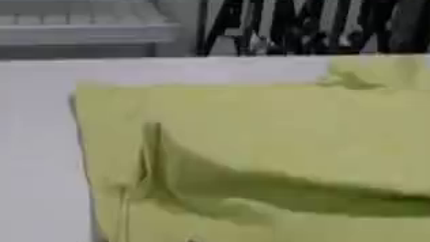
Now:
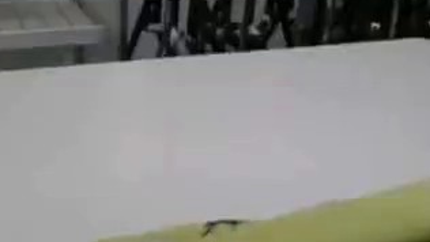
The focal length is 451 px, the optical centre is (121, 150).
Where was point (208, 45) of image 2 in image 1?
[292, 52]
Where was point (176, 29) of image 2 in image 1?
[257, 34]
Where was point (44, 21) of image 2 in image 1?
[117, 17]
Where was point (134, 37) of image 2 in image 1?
[210, 40]
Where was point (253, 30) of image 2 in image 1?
[344, 41]
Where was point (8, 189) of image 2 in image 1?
[59, 192]
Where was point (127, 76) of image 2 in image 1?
[207, 74]
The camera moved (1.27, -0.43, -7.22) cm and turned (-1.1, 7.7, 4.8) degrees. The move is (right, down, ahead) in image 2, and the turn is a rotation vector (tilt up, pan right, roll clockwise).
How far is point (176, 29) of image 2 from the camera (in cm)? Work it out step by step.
Match in image 1: (257, 34)
Lens distortion: small
Corrected for the turn = (257, 34) rotated by (1.1, -7.7, -4.8) degrees = (184, 20)
Disparity in y = 20 − 29 = -9 px, too small to triangulate
Estimated depth ≈ 124.1 cm
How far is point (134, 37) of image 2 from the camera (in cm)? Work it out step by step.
Match in image 1: (210, 40)
Lens distortion: small
Corrected for the turn = (210, 40) rotated by (1.1, -7.7, -4.8) degrees = (139, 28)
Disparity in y = 28 − 37 = -9 px, too small to triangulate
Estimated depth ≈ 146.1 cm
